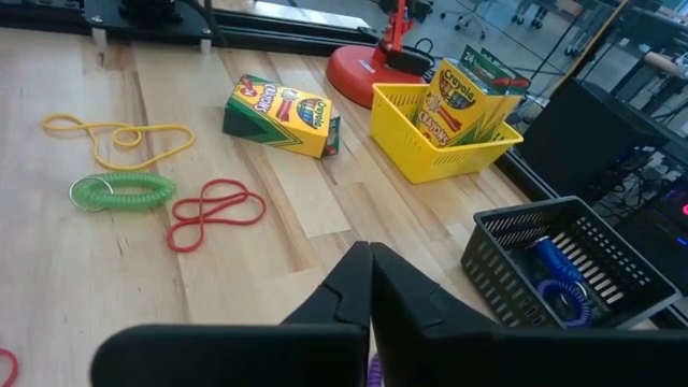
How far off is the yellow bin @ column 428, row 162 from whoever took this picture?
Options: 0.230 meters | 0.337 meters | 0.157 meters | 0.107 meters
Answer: 0.337 meters
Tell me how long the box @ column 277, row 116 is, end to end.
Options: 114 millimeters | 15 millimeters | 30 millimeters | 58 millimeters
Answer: 114 millimeters
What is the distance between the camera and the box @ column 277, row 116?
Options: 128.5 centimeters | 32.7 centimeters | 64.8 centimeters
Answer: 32.7 centimeters
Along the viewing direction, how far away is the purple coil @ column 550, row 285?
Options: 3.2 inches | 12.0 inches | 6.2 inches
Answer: 12.0 inches
